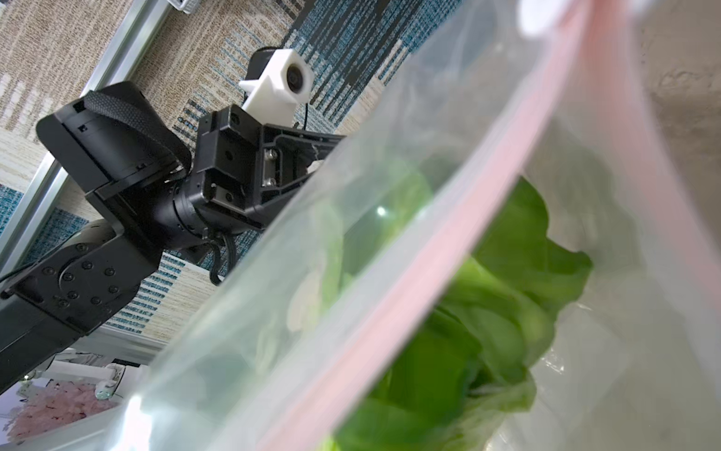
Operator: Is it the case that the spot at (204, 91) is closer to the camera than the spot at (53, 306)? (yes/no)
Robot: No
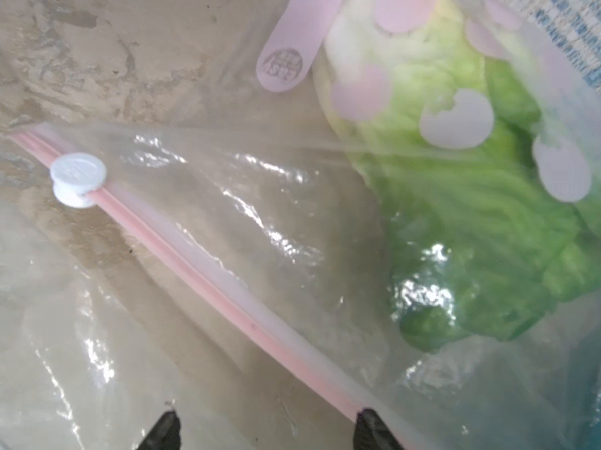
Operator: Is it the case that the spot at (131, 51) is closer to the camera than the spot at (496, 156)? (yes/no)
Robot: No
